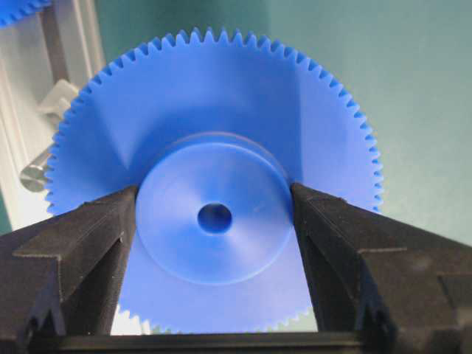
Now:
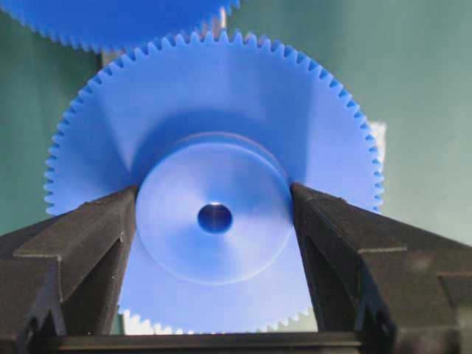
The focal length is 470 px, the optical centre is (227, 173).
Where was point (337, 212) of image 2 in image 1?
on the gripper
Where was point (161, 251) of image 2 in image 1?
moved
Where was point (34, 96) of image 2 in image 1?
out of view
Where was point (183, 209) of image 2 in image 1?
moved
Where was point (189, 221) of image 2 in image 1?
moved
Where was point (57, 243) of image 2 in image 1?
on the gripper
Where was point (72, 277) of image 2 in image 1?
on the gripper
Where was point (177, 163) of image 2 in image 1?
moved
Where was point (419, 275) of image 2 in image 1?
on the gripper
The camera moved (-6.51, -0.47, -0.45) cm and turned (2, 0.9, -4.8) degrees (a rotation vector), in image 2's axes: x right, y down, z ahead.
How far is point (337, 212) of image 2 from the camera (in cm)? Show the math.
In image 1: it moves with the camera, so can't triangulate
Depth ≈ 12.4 cm
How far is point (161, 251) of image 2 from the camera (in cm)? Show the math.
In image 1: it moved, so can't triangulate
Depth ≈ 15.3 cm
